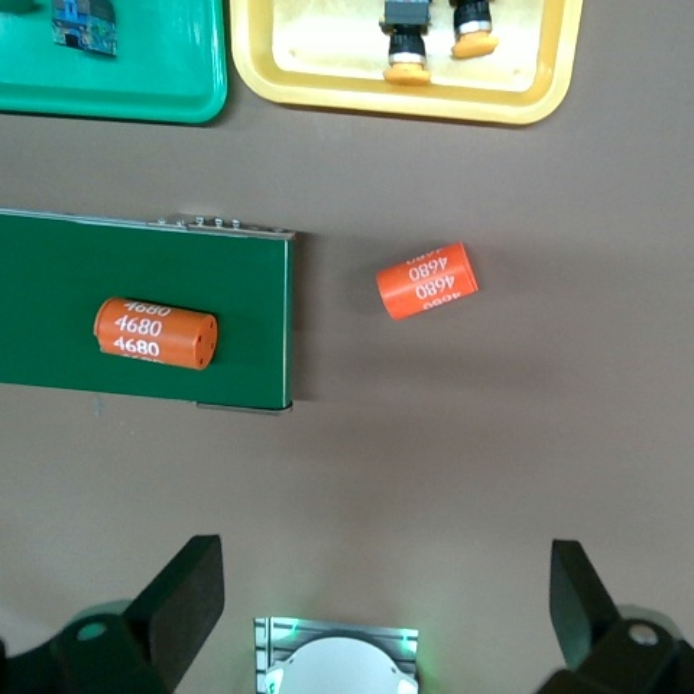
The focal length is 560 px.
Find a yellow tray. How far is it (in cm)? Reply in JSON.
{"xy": [301, 51], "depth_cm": 45.5}
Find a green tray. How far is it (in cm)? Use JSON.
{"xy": [166, 71], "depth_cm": 46.0}
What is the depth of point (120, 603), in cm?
66.4
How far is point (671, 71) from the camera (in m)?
0.452
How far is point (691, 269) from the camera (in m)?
0.509
